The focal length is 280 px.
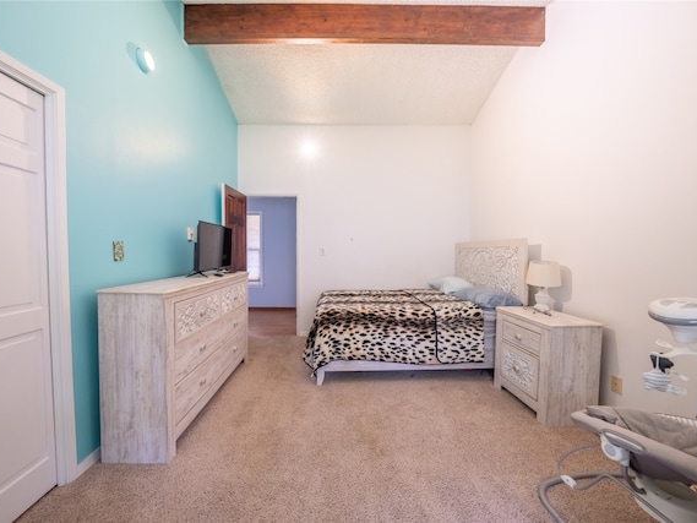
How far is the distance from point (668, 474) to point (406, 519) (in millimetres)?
1001

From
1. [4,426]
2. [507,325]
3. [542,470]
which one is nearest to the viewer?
[4,426]

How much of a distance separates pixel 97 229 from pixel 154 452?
1.30 meters

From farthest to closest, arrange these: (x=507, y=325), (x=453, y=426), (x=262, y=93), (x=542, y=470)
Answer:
(x=262, y=93) > (x=507, y=325) > (x=453, y=426) > (x=542, y=470)

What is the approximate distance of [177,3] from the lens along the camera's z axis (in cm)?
241

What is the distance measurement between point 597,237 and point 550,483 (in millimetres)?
1707

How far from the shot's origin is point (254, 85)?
131 inches

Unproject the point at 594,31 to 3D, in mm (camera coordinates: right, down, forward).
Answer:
(1812, -1710, 2174)

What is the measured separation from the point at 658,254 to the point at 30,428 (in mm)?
3454

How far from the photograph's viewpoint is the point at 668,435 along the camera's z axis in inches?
48.6

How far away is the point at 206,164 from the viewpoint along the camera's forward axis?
302cm

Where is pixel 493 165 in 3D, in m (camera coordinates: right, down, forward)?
(1.78, -1.19, 3.58)

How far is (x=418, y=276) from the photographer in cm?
415

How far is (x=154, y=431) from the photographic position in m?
1.50

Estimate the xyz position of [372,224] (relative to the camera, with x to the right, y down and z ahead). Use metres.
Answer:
(0.33, -0.54, 4.09)

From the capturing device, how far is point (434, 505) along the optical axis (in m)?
1.34

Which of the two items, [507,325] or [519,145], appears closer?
[507,325]

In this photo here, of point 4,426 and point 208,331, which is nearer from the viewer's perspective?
point 4,426

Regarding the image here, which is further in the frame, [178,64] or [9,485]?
[178,64]

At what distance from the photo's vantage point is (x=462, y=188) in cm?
416

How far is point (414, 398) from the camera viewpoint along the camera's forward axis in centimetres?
229

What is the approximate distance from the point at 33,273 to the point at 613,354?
136 inches

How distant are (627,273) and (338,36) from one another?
2.92 m
